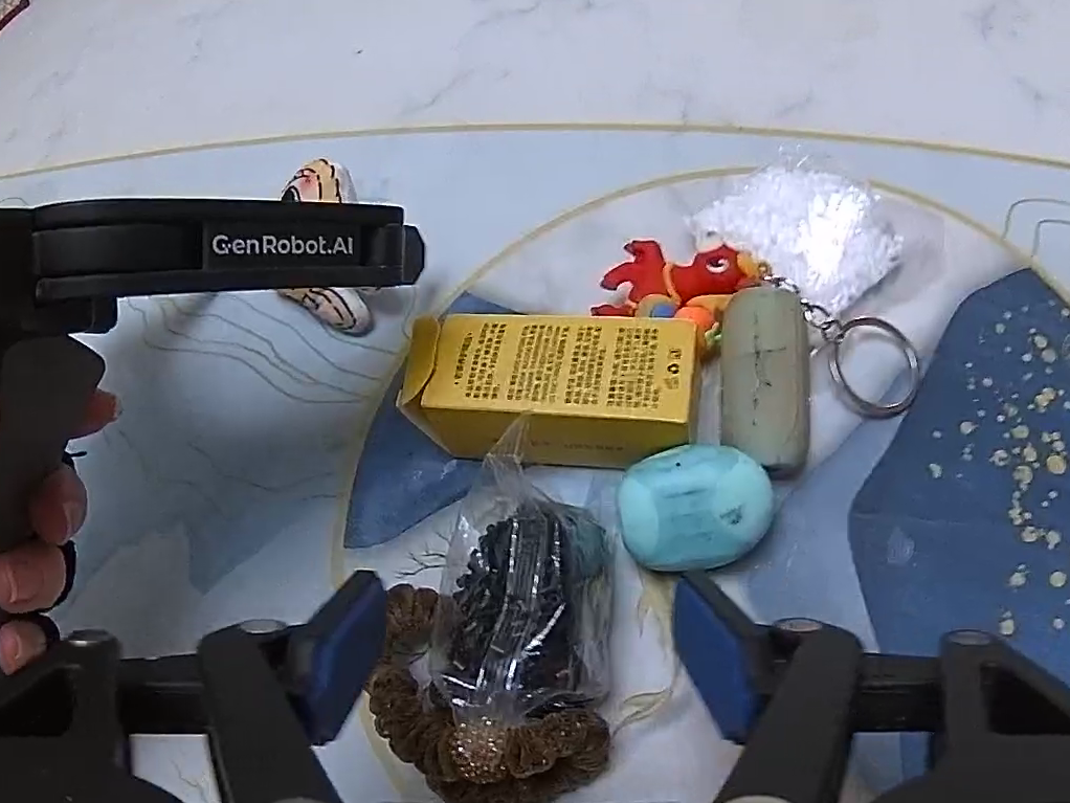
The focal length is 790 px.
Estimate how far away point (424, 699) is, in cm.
16.9
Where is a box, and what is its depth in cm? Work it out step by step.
Pixel: (609, 389)
Endpoints: (401, 388), (697, 394)
Apparent size = sqrt((697 - 401)^2 + (394 - 388)^2) = 296 px
Physical size: about 7.8 cm
Distance from the camera = focal length * physical size / apparent size = 790 * 7.8 / 296 = 20.8 cm
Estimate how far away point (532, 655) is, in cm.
16.4
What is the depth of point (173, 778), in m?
0.20
